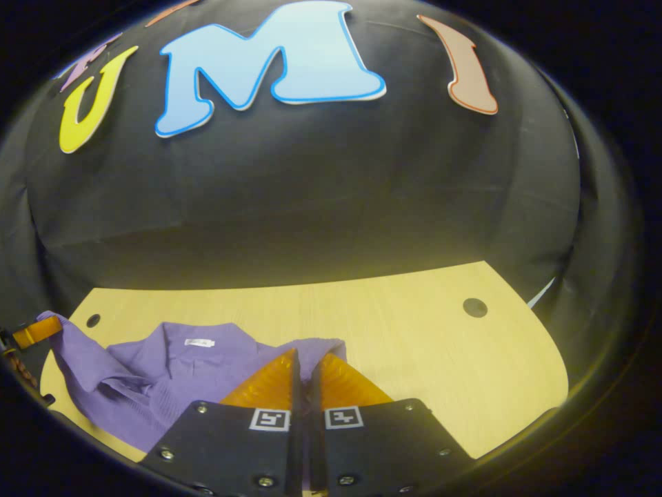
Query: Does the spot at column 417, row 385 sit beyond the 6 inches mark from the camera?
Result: yes
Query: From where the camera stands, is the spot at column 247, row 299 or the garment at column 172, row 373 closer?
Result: The garment at column 172, row 373, it seems.
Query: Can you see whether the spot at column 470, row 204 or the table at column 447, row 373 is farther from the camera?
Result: The spot at column 470, row 204 is more distant.
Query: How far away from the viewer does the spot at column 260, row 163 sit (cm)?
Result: Roughly 28.2 centimetres from the viewpoint.
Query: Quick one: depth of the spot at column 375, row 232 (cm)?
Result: Roughly 37.6 centimetres from the viewpoint.
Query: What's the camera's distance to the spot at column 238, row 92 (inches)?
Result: That's 8.4 inches.
